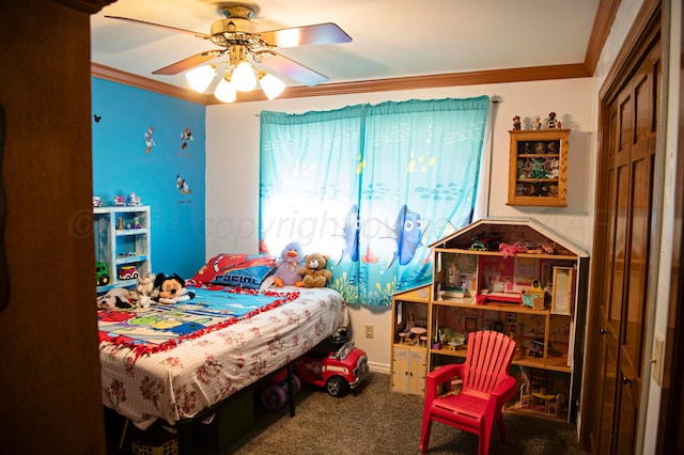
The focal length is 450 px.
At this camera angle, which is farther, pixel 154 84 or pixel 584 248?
pixel 154 84

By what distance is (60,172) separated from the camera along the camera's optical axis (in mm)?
910

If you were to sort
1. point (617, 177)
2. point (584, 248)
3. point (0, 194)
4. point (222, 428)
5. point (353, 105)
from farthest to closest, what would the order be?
1. point (353, 105)
2. point (584, 248)
3. point (222, 428)
4. point (617, 177)
5. point (0, 194)

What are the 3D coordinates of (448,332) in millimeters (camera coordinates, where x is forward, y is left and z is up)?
(3494, -822, -813)

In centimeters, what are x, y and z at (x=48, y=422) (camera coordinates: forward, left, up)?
(92, 60, -40)

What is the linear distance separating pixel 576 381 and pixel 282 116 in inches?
123

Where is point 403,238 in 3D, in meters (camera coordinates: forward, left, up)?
(3.65, -0.50, -0.09)

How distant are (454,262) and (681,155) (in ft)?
8.43

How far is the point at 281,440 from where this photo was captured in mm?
2764

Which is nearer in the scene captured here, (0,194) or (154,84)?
(0,194)

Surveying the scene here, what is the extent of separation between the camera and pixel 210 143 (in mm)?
4500

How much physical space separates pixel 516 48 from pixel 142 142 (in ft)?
9.84

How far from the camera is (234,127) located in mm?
4375

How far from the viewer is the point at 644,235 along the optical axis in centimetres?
148

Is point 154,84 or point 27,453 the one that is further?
point 154,84

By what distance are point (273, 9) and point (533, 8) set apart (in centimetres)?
131

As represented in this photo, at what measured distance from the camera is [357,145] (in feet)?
12.5

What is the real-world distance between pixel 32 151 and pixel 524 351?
3.27 m

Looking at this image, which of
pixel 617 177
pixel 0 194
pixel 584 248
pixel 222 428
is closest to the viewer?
pixel 0 194

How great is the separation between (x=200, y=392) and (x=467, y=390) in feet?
5.26

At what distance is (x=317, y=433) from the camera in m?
2.86

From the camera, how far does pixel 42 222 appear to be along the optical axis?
0.88 m

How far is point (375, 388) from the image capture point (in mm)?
3545
